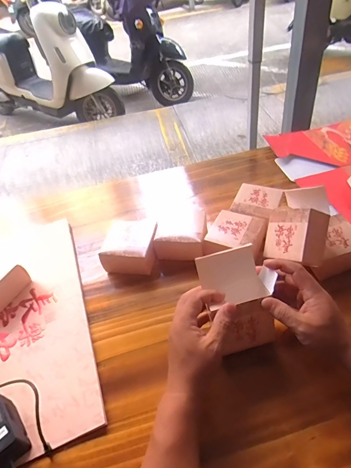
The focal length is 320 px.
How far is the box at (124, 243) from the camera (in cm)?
57.7
